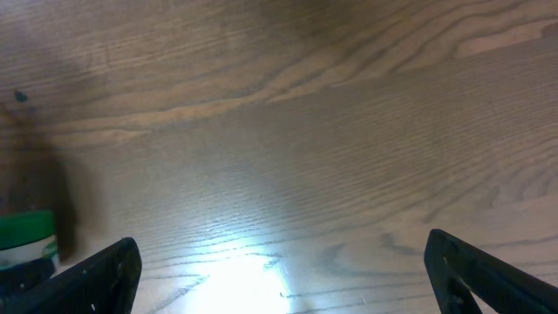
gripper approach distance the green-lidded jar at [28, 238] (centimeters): 14.2
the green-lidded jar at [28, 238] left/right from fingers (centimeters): 24.4 to the left
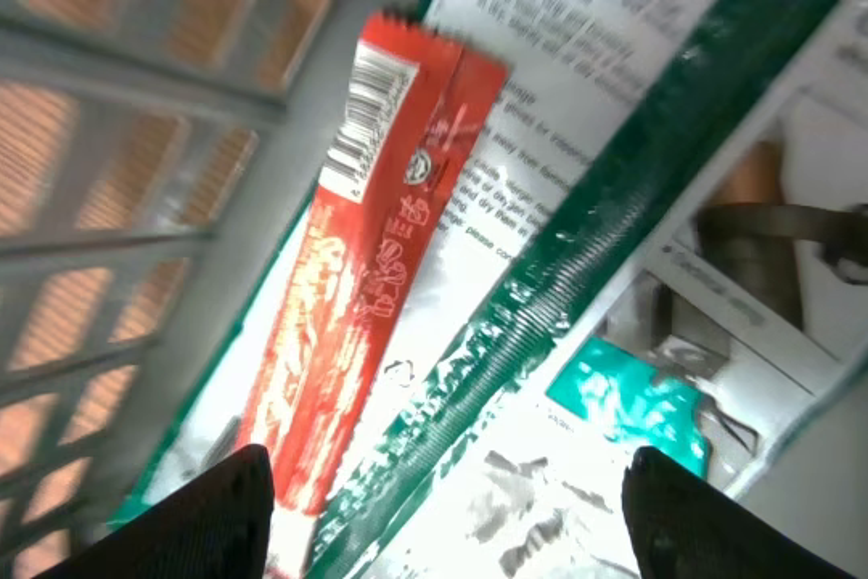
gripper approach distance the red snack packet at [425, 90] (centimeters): 4.9
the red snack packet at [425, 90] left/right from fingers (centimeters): 0.3 to the left
